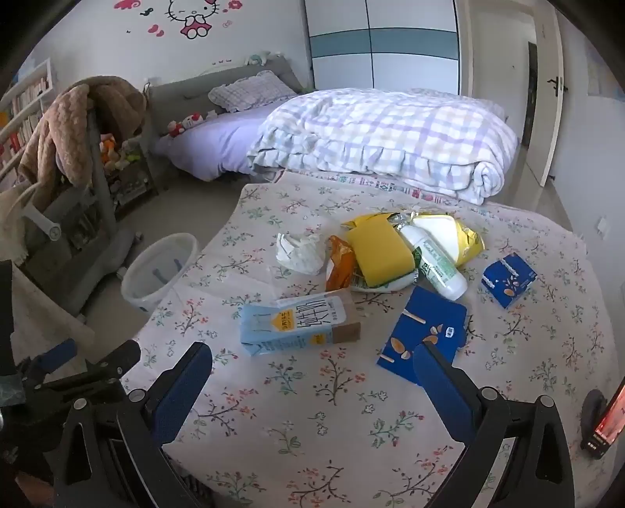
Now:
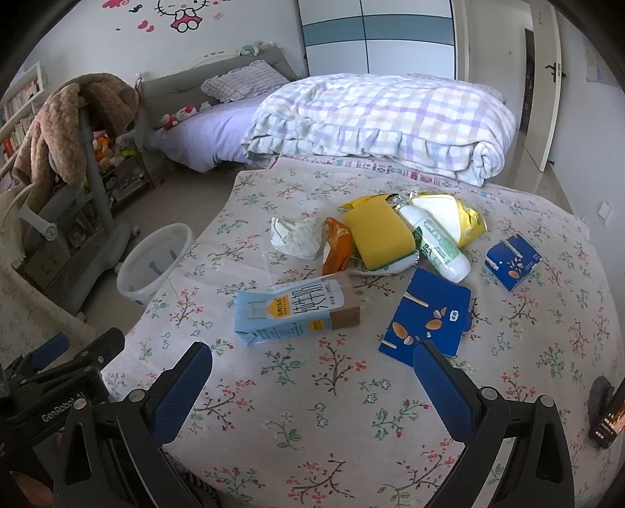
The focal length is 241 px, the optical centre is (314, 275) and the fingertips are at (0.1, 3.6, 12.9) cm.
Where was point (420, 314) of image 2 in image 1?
[417, 330]
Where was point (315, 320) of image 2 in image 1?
[317, 334]
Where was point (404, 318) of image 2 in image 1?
[402, 334]
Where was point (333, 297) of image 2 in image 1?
[335, 313]
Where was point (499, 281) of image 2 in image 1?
[494, 299]
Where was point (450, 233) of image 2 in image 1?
[449, 253]
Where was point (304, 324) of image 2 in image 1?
[307, 338]
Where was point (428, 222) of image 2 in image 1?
[427, 242]
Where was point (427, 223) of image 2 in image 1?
[427, 243]
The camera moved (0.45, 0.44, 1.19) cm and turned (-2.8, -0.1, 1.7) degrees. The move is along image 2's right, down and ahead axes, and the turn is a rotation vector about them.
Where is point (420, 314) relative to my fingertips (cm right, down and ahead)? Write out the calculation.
Same point in image 1: (417, 330)
Lens distortion: small
Corrected for the turn = (417, 330) rotated by (2.8, 0.1, -1.7) degrees = (418, 315)
Disparity in x = 418 - 420 = -2 px, too small to triangulate
Estimated depth ~ 21.5 cm
Right of the camera ~ 10.2 cm
Down from the camera ~ 3.8 cm
Offset = (right, down, depth) - fingertips = (10.2, 3.8, 21.5) - (0.1, 3.6, 12.9) = (10.1, 0.2, 8.6) cm
Between the fingers? no
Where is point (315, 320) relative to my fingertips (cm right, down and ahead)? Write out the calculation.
Same point in image 1: (317, 334)
Lens distortion: small
Corrected for the turn = (317, 334) rotated by (2.8, 0.1, -1.7) degrees = (319, 322)
Disparity in x = 319 - 315 = 4 px, too small to triangulate
Estimated depth ~ 21.5 cm
Right of the camera = (x - centre x) * depth / focal length = (315 - 314) * 21.5 / 241 = 0.1 cm
Down from the camera = (y - centre y) * depth / focal length = (320 - 275) * 21.5 / 241 = 4.0 cm
Offset = (right, down, depth) - fingertips = (0.1, 4.0, 21.5) - (0.1, 3.6, 12.9) = (0.0, 0.4, 8.6) cm
Between the fingers? no
